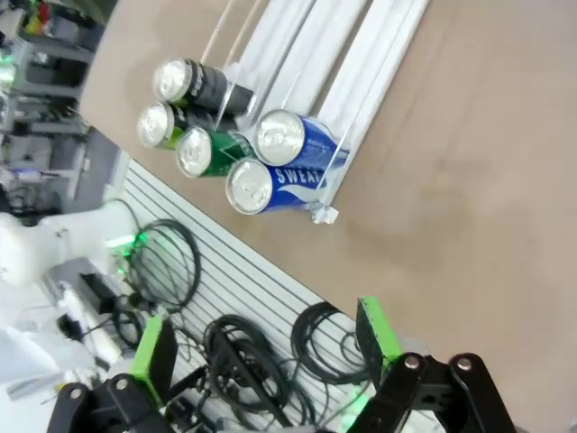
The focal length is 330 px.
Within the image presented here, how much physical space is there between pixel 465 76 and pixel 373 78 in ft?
0.369

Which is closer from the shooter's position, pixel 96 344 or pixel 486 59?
pixel 486 59

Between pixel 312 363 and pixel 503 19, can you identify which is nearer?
pixel 503 19

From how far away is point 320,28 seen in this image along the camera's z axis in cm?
38.1

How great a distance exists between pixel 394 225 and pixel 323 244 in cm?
9.7

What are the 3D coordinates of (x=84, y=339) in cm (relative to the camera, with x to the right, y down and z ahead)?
(-68.7, 38.5, 90.2)

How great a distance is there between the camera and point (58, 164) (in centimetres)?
246.1

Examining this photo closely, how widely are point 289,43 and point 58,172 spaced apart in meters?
2.466

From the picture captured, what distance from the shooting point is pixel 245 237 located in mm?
479

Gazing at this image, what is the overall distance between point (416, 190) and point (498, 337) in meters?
0.212

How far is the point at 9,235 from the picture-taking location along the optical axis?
19.36 inches

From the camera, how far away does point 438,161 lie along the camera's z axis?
346 millimetres

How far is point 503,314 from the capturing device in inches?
12.81

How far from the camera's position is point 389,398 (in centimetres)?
7.9

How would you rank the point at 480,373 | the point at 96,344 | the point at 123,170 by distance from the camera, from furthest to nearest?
the point at 96,344 → the point at 123,170 → the point at 480,373

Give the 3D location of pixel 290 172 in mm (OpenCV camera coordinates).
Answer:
(2, -51, 317)

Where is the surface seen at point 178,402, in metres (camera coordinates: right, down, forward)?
(-0.307, 0.492, 0.779)

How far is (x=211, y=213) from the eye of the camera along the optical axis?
1.648 ft

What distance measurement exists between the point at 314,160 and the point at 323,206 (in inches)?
3.79

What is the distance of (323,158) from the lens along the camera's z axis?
1.029 ft

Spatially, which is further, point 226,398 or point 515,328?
point 226,398

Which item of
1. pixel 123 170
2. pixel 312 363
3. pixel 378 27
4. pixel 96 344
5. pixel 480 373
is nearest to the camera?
pixel 480 373

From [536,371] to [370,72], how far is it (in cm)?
43.8
